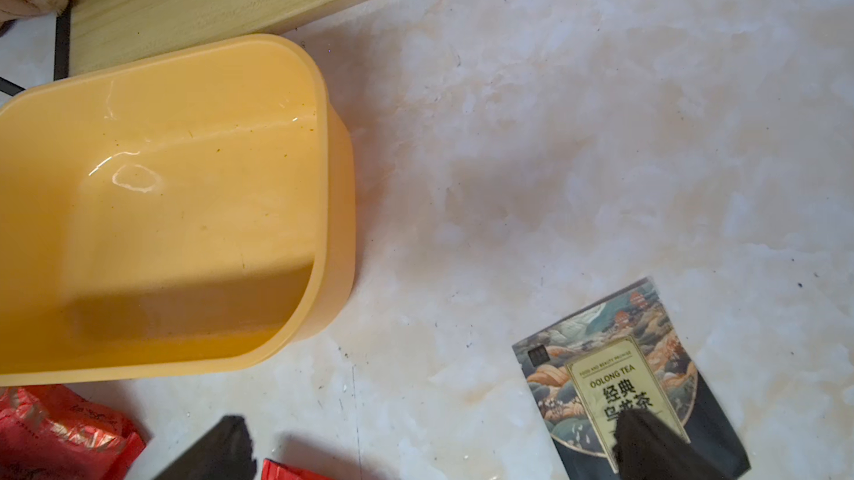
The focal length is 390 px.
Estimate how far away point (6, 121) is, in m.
0.251
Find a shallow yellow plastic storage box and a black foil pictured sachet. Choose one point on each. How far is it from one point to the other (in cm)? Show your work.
Shallow yellow plastic storage box: pixel (147, 248), depth ≈ 28.1 cm
Black foil pictured sachet: pixel (615, 342), depth ≈ 20.5 cm
Offset across the image ≈ 30.5 cm
Depth offset = 28.1 - 20.5 = 7.6 cm
Total distance = √(offset across the image² + depth offset²) = √(30.5² + 7.6²) = 31.4 cm
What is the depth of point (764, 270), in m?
0.199
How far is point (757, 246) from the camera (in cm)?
20.2
